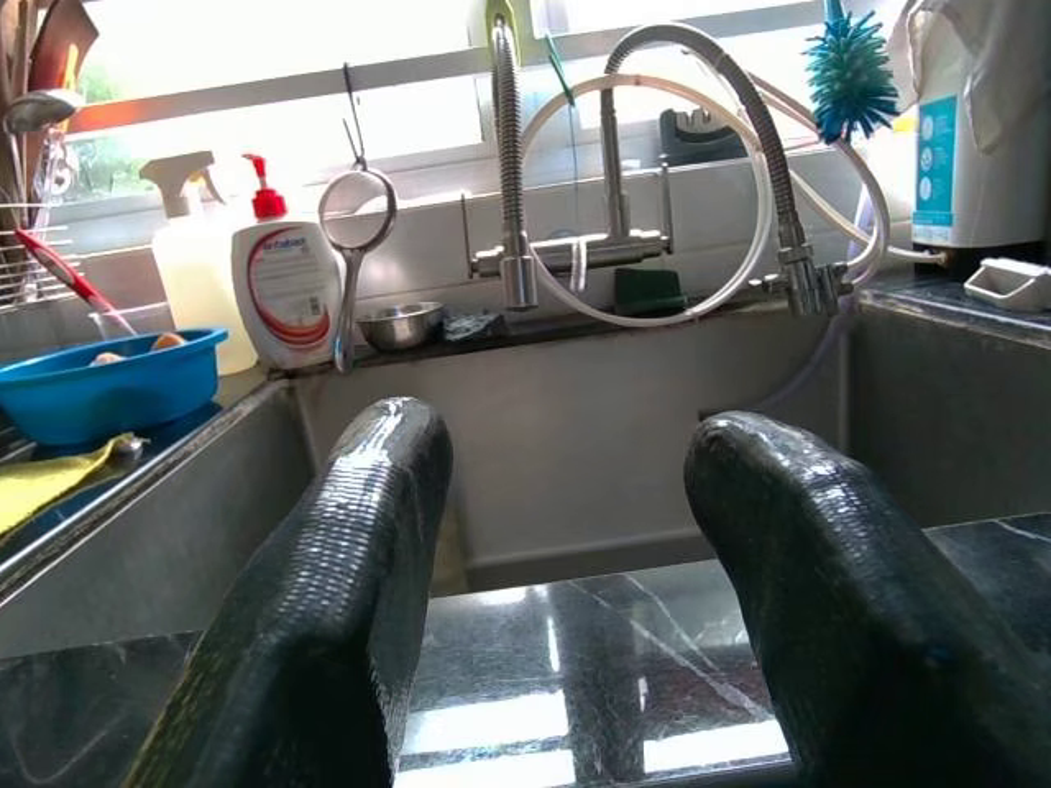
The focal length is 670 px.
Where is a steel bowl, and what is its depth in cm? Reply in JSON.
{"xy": [403, 327], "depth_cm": 58.6}
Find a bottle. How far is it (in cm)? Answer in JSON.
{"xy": [191, 245], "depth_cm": 58.9}
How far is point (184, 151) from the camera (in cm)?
60.2
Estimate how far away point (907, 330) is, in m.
0.511
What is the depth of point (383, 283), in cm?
63.4
